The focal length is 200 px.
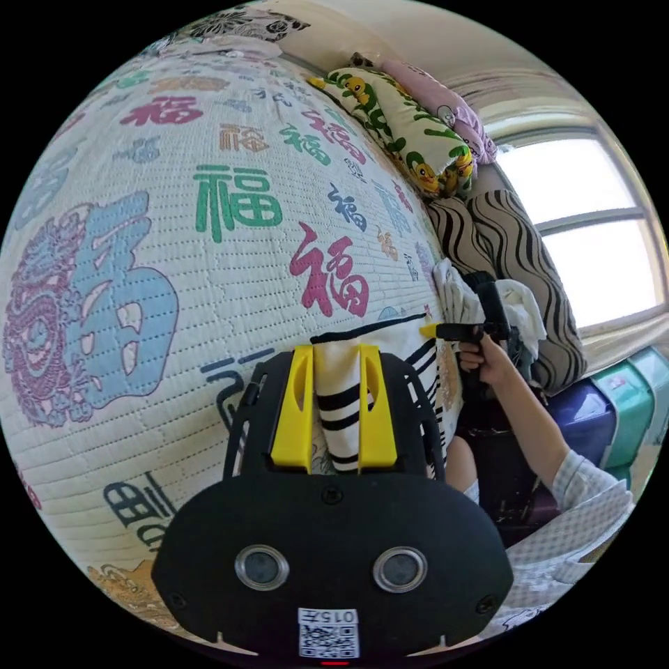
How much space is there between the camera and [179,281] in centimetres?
12.9

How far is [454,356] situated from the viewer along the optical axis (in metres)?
0.656

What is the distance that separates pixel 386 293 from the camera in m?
0.346

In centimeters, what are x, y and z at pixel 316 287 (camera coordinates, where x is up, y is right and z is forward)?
(6.5, -2.7, 23.2)

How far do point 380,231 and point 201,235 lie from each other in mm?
354

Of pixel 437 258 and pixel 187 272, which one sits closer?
pixel 187 272

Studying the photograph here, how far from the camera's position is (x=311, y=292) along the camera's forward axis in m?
0.227

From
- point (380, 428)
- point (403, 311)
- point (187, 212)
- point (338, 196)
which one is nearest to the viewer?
point (380, 428)

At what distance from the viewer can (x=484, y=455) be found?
2.061ft

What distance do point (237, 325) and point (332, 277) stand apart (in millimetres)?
142

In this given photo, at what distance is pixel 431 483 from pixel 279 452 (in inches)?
2.09

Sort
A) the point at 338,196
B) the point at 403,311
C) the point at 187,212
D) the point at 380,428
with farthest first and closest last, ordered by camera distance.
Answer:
the point at 403,311 > the point at 338,196 > the point at 187,212 > the point at 380,428

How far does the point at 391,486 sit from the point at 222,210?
257mm

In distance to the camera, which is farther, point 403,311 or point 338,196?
point 403,311

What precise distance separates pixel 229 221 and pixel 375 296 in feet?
0.786

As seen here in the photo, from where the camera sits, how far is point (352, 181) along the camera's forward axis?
354 millimetres

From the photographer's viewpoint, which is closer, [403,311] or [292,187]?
[292,187]

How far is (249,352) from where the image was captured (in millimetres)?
167

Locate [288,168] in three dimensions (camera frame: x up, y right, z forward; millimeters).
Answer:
(271, -77, 229)

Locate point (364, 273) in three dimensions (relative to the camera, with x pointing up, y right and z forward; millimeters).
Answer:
(110, 43, 307)

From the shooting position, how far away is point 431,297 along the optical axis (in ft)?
1.787

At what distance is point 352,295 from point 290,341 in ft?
0.413

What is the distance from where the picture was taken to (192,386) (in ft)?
0.418
